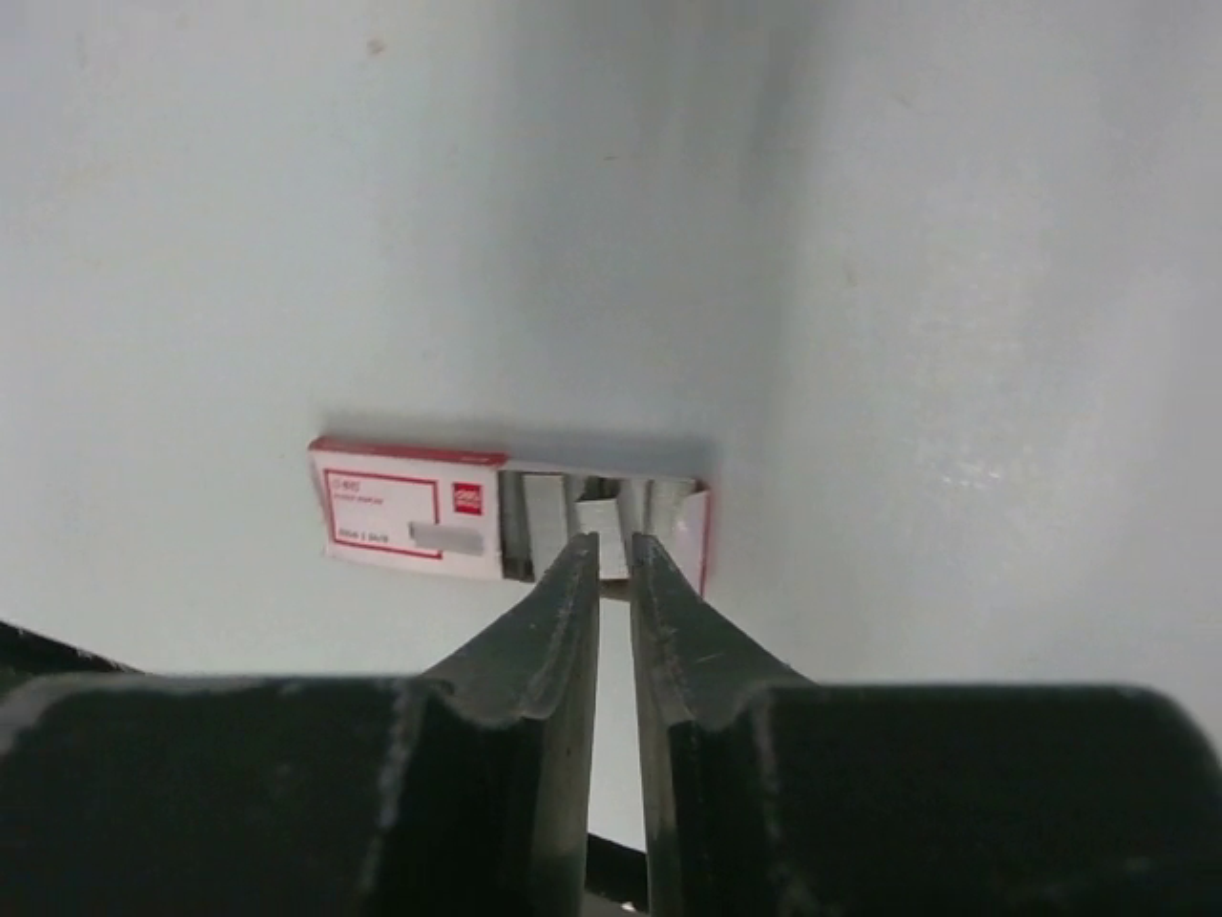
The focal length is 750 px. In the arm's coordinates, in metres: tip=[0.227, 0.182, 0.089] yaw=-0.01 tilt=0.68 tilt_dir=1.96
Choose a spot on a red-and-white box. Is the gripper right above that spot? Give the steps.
Red-and-white box: at (411, 512)
Where the gripper would land: (691, 458)
Gap right in the image ≈ -0.087 m
Gap up in the image ≈ -0.021 m
Image right, in the arm's axes = (cos(yaw), sin(yaw)) = (cos(-0.01), sin(-0.01)) = (1.000, -0.010)
Image up, in the arm's axes = (-sin(yaw), cos(yaw)) = (0.010, 1.000)
Move = gap right × image right + gap up × image up = -0.087 × (1.000, -0.010) + (-0.021) × (0.010, 1.000) = (-0.087, -0.020) m
New position = tip + move = (0.227, 0.182) + (-0.087, -0.020) = (0.140, 0.162) m
Length of the move = √((-0.087)² + (-0.020)²) = 0.089 m
Lined up (within 0.02 m)? 0.089 ≥ 0.02, so no
